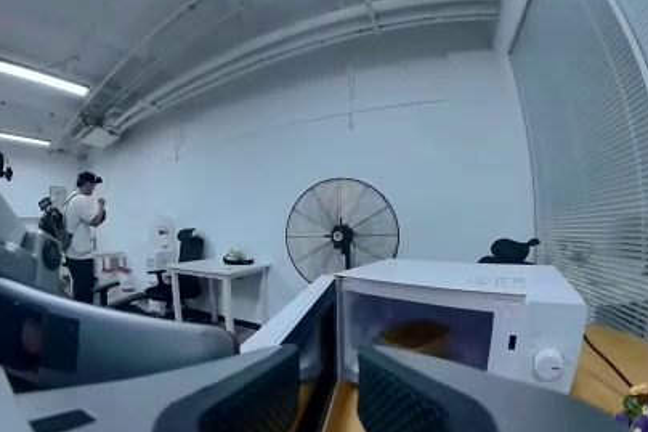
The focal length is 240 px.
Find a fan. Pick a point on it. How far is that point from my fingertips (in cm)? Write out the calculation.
Where the fingertips would meet: at (318, 334), depth: about 10.7 cm
Fan: at (342, 225), depth: about 160.6 cm
Ahead = object depth - fingertip depth = 160.6 - 10.7 = 149.9 cm
Right of the fingertips: about 6.6 cm
Down from the fingertips: about -2.0 cm
Distance = sqrt(ahead^2 + right^2 + down^2) = sqrt(149.9^2 + 6.6^2 + (-2.0)^2) = 150.1 cm
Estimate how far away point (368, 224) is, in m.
1.551
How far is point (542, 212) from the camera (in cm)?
124.7
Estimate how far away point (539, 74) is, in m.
1.064
